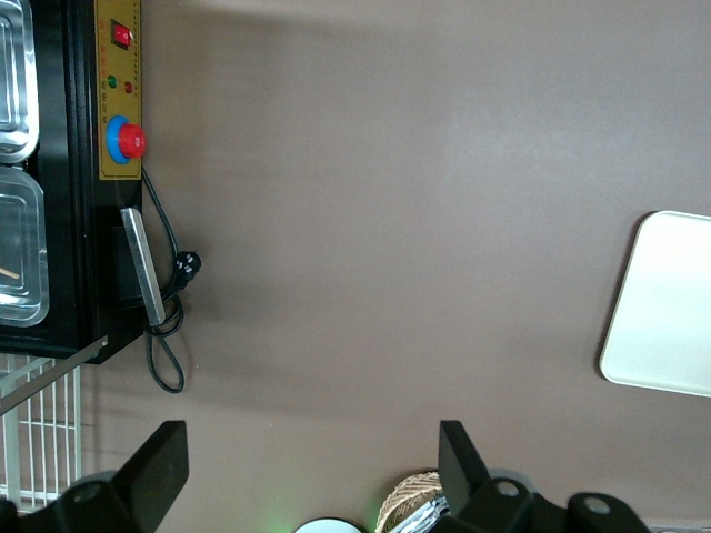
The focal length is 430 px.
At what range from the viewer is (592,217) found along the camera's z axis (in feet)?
1.947

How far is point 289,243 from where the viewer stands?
0.615 m

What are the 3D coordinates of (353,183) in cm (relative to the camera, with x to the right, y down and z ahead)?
(-0.7, -12.2, 59.5)

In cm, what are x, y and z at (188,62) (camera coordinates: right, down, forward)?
(-22.6, -27.8, 56.7)

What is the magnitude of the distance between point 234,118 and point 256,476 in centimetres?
55.4

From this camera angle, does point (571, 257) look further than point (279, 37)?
Yes

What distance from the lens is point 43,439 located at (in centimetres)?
69.0

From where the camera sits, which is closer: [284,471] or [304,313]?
[304,313]

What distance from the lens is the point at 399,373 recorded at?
654 millimetres

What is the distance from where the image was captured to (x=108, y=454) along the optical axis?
702 millimetres

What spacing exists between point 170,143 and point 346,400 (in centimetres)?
45.0

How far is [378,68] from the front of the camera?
56.3cm

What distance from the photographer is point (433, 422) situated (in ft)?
2.198

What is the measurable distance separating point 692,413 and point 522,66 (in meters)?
0.575

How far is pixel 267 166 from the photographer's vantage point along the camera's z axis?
592 mm

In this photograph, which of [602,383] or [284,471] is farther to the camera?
[284,471]

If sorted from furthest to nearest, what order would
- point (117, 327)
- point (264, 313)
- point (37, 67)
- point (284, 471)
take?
1. point (284, 471)
2. point (264, 313)
3. point (117, 327)
4. point (37, 67)

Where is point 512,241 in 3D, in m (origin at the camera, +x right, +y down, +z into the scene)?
(0.216, -0.043, 0.604)

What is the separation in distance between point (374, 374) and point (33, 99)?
1.749 ft

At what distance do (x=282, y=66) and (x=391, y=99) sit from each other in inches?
5.91

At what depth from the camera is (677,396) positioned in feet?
2.128

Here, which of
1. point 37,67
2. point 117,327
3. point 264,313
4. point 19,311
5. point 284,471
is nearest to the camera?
point 37,67

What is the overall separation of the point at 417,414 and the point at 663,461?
39.3cm
